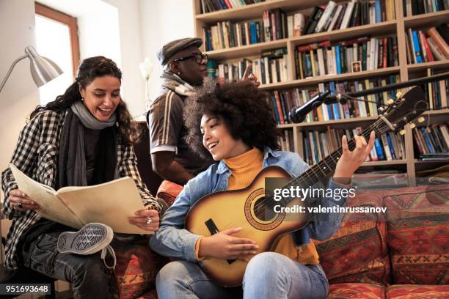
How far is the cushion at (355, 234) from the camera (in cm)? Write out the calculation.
Endpoints: (357, 190), (357, 282)
True size ≈ 35.0 cm
Apparent size = 282 - 190 = 92 px
Focal length ≈ 420 px
Depth = focal length × true size / apparent size = 420 × 35.0 / 92 = 159.8 cm
